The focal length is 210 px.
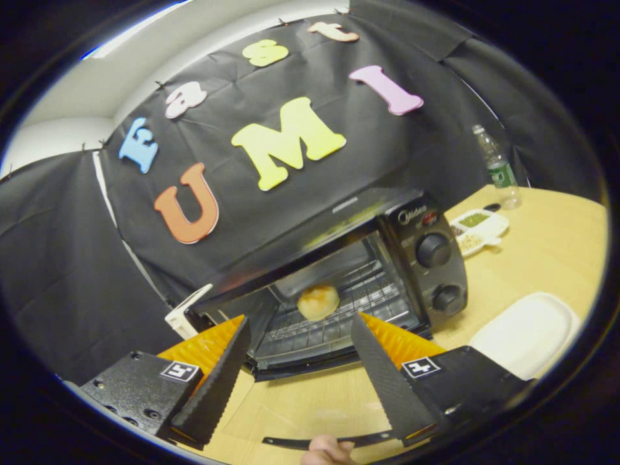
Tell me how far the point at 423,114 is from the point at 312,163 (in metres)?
0.50

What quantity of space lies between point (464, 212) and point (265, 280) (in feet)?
1.79

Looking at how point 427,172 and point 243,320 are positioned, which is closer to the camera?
point 243,320

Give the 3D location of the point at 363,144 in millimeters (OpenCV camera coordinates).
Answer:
(185, -337, 633)

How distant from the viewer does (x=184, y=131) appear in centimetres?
68.3

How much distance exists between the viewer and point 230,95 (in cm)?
65.4

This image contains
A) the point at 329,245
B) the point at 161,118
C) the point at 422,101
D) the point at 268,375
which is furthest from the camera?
the point at 161,118

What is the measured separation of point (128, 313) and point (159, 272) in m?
0.31

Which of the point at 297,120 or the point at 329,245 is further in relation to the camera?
the point at 297,120

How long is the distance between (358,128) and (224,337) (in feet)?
2.44

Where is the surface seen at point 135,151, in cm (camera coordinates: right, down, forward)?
(-87.9, -48.4, 69.3)

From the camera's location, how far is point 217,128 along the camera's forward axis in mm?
680

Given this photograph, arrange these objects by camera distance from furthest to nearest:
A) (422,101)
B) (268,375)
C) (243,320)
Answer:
(422,101) → (268,375) → (243,320)

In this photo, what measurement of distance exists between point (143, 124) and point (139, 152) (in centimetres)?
19.2

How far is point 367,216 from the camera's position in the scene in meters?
0.21

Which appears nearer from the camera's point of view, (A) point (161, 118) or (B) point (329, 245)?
(B) point (329, 245)

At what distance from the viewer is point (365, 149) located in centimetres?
63.4

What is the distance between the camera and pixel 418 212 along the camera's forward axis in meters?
0.18

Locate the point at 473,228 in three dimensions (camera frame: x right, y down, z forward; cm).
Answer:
(35.9, -1.2, 35.1)

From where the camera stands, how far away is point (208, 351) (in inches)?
3.44

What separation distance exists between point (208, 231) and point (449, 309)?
799 mm

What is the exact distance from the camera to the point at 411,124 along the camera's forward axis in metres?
0.59

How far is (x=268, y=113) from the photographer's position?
2.187ft
